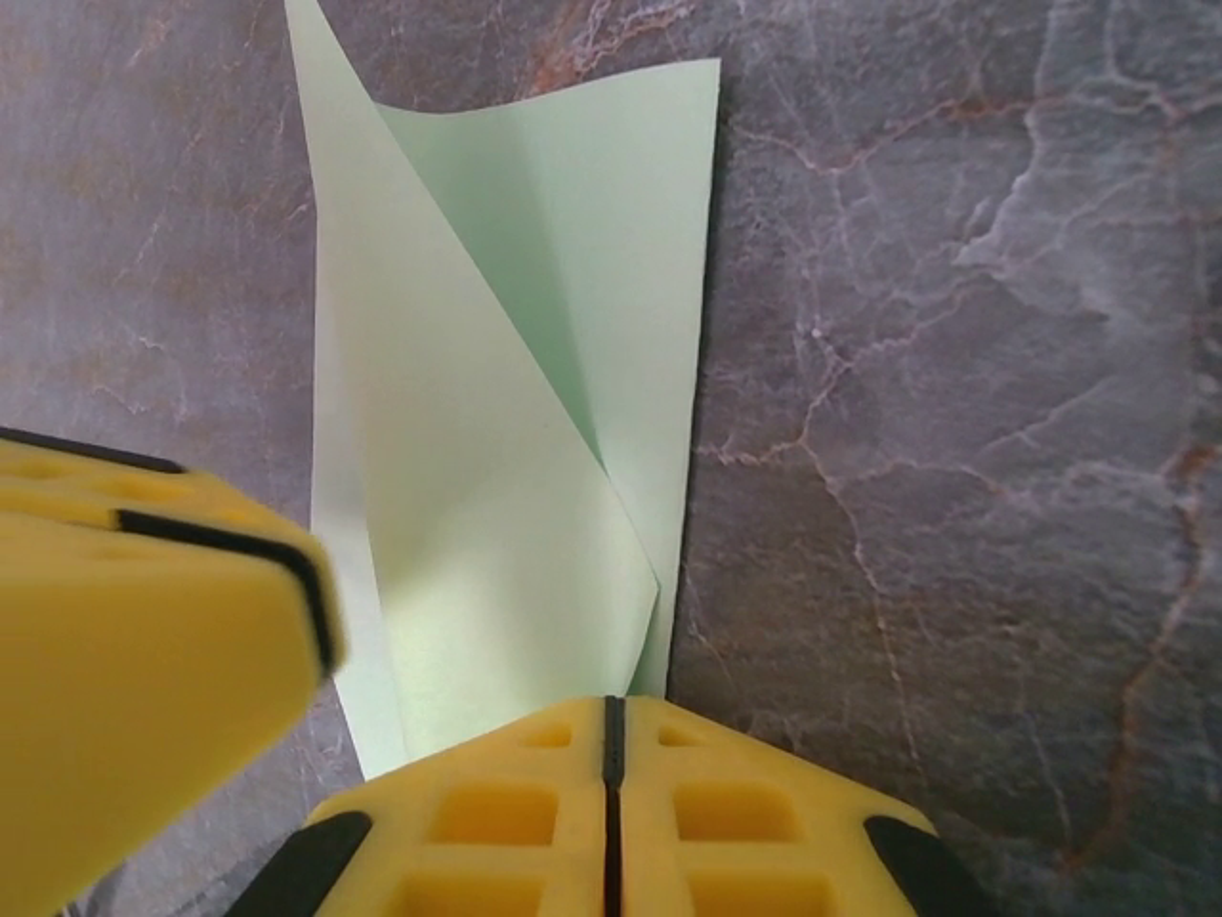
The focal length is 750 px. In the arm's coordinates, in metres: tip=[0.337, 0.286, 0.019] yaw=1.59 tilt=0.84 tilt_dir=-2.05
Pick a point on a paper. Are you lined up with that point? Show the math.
Paper: pixel (516, 383)
Going straight down, the gripper lands at: (638, 725)
Error right in the image ≈ -0.018 m
Error up in the image ≈ 0.043 m
Image right, in the arm's axes = (cos(yaw), sin(yaw)) = (cos(1.59), sin(1.59)) = (-0.019, 1.000)
Image up, in the arm's axes = (-sin(yaw), cos(yaw)) = (-1.000, -0.019)
Move = error right × image right + error up × image up = -0.018 × (-0.019, 1.000) + 0.043 × (-1.000, -0.019) = (-0.043, -0.019) m
Target = tip + move = (0.337, 0.286) + (-0.043, -0.019) = (0.294, 0.267) m
Length of the move = √((-0.043)² + (-0.019)²) = 0.047 m
Lined up (within 0.02 m)? 0.047 ≥ 0.02, so no
